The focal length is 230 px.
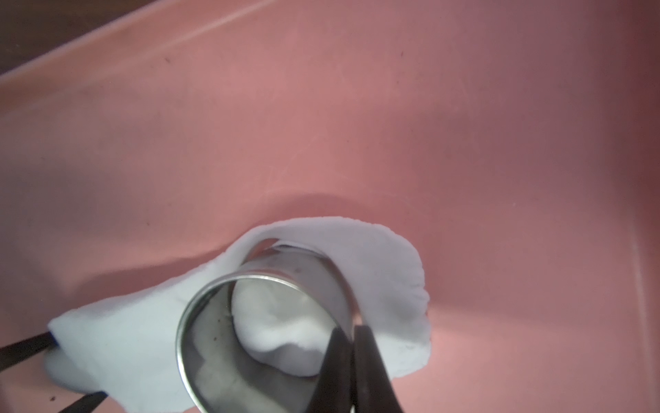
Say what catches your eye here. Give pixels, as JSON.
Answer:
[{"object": "metal ring cutter", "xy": [286, 272]}]

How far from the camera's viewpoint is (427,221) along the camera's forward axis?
0.114 metres

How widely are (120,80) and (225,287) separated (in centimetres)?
11.5

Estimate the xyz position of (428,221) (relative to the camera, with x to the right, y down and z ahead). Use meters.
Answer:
(0.046, 0.006, 0.114)

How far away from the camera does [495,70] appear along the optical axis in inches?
4.06

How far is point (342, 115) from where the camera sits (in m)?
0.111

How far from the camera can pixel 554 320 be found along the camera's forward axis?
113 millimetres

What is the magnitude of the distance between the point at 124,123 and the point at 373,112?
131 mm

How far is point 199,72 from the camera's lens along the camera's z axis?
11.6 cm

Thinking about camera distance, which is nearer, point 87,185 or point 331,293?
point 331,293

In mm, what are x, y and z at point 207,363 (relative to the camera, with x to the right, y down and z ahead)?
(-57, 65, 104)

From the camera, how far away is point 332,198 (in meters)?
0.115

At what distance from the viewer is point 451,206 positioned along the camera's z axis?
0.368ft

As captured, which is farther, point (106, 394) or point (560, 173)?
point (106, 394)

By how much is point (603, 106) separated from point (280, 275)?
154mm

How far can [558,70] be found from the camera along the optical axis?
100 millimetres

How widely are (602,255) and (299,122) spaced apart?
0.504 feet
